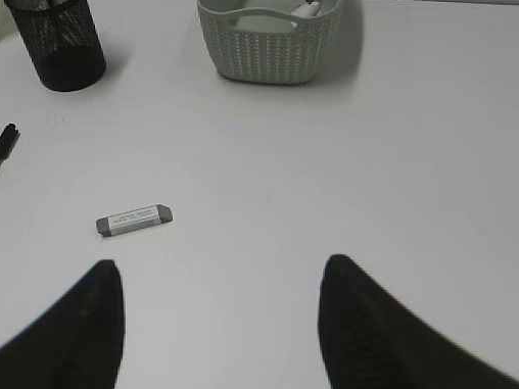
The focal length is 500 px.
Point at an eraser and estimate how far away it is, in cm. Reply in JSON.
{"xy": [154, 215], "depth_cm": 43.3}
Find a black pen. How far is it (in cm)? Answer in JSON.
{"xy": [8, 137], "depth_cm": 51.4}
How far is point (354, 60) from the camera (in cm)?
56.6
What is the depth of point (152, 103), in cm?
54.6
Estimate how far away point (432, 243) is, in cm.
40.9
